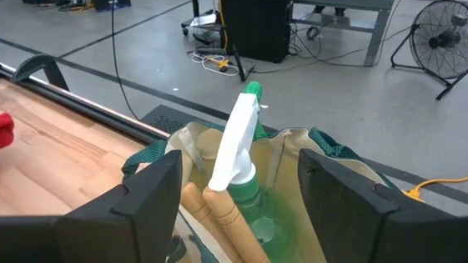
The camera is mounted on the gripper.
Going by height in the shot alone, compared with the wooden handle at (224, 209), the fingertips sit higher.
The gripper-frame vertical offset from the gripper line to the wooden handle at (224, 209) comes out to 0.056 metres down.
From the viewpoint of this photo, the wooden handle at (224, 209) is 0.164 metres away.
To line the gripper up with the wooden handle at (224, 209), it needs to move 0.006 metres left.
